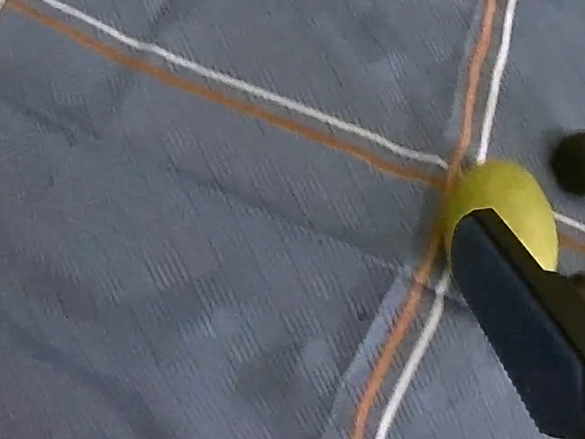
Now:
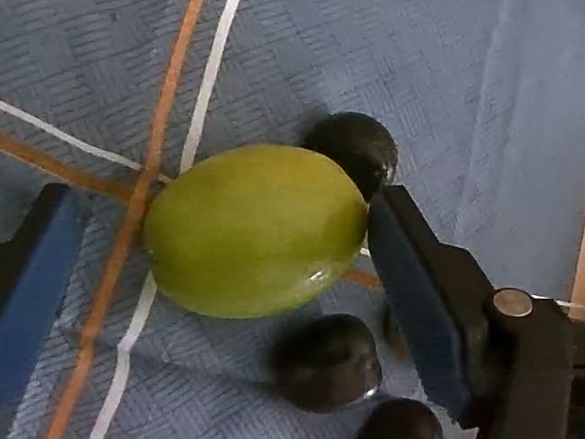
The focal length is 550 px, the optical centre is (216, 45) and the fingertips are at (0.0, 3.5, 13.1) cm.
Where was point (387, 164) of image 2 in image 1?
out of view
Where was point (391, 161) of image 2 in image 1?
out of view
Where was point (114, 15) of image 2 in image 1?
[428, 74]
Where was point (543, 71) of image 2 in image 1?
out of view
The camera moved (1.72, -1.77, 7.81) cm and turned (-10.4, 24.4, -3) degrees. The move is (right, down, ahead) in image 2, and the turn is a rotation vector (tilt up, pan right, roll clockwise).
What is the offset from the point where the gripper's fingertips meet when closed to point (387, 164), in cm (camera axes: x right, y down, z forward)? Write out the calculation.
Same point in image 1: out of view, so can't triangulate
Depth: about 13.4 cm
Right of the camera: about 4.4 cm
Down from the camera: about 3.1 cm
From the fingertips = (right, down, depth) - fingertips = (4.4, 3.1, 13.4) - (0.0, 3.5, 13.1) = (4.4, -0.4, 0.3) cm
Between the fingers? maybe
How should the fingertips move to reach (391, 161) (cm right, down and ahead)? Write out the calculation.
Same point in image 1: out of view, so can't triangulate
Depth: about 13.4 cm
Right of the camera: about 4.5 cm
Down from the camera: about 3.0 cm
From the fingertips = (right, down, depth) - fingertips = (4.5, 3.0, 13.4) - (0.0, 3.5, 13.1) = (4.5, -0.5, 0.3) cm
Between the fingers? maybe
